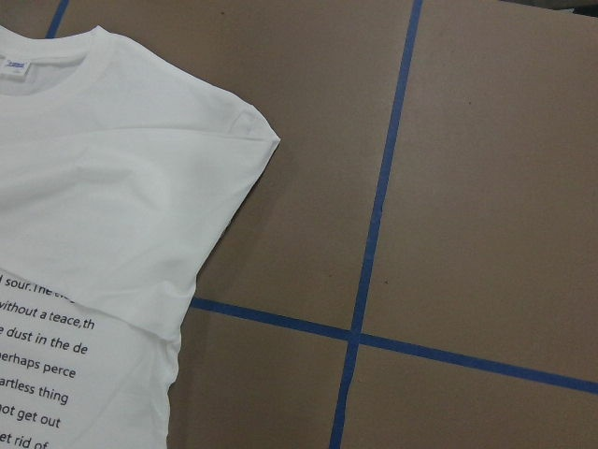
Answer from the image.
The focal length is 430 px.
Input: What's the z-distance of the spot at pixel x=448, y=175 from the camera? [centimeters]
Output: roughly 44 centimeters
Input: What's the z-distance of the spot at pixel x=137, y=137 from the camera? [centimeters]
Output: roughly 46 centimeters
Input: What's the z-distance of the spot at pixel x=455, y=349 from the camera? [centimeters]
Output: roughly 40 centimeters
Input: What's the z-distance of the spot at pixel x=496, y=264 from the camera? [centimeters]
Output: roughly 42 centimeters
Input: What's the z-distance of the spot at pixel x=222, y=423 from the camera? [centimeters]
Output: roughly 39 centimeters
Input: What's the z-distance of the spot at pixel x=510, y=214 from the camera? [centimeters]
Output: roughly 43 centimeters
